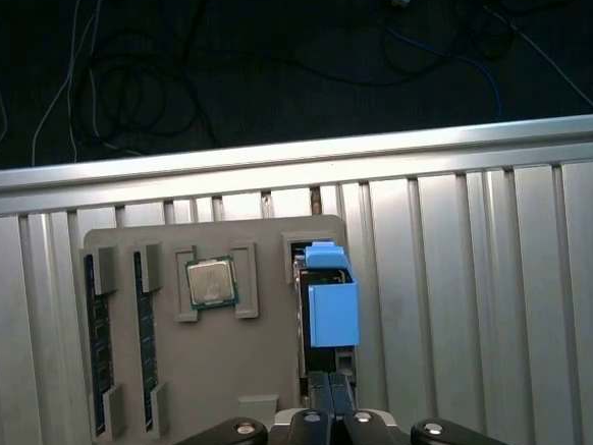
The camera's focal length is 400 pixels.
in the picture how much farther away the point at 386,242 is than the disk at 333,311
15.9 cm behind.
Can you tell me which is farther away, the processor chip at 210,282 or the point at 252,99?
The point at 252,99, by depth.
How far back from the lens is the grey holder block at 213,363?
It's about 31.9 cm away.
